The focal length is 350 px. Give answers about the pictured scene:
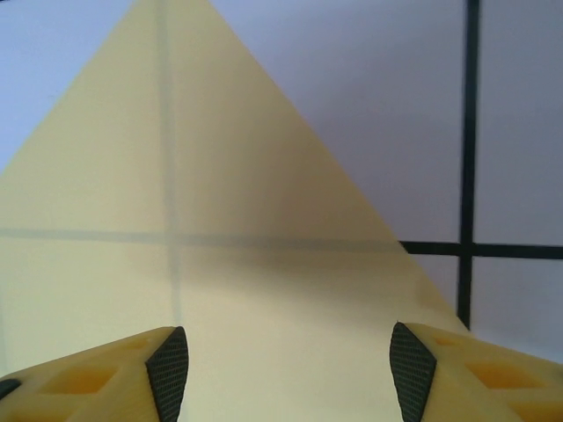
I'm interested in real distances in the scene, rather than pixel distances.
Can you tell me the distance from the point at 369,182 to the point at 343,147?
1.4 centimetres

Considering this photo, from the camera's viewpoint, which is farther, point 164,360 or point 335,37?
point 335,37

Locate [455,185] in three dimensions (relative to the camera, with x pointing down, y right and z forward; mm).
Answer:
(-8, 51, 102)

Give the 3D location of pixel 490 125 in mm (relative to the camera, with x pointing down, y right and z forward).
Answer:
(-25, 59, 97)

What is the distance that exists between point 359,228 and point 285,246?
2.6cm

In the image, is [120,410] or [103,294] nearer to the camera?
[120,410]

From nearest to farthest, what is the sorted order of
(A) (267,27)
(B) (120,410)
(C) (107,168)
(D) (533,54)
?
(B) (120,410)
(D) (533,54)
(A) (267,27)
(C) (107,168)

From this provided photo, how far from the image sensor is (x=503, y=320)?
0.334ft

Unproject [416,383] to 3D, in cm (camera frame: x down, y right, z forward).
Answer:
(3.8, 3.1, 7.8)

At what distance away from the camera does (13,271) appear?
0.531 feet

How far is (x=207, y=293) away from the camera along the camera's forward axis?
131 mm

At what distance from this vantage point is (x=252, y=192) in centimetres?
12.1

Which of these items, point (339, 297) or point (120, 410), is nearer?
point (120, 410)

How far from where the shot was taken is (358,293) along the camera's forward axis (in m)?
0.114

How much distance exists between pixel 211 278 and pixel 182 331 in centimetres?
3.7

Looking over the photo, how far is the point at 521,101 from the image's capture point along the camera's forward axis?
0.095 meters

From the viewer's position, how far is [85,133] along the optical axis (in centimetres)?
14.0

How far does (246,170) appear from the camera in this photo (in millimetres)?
121

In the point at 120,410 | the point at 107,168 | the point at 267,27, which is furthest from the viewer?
the point at 107,168

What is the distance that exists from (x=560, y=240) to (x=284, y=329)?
8.8 centimetres

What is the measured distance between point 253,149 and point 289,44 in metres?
0.036

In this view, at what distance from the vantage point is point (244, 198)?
0.122 metres

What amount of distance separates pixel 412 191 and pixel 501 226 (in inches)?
1.05
